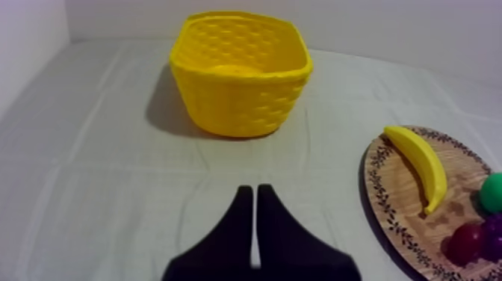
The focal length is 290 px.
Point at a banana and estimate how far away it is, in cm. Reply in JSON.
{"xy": [410, 143], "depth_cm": 39.8}
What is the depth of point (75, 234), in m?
0.27
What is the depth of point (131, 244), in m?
0.28
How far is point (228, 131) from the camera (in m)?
0.40
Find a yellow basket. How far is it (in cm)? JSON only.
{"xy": [241, 63], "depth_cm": 55.1}
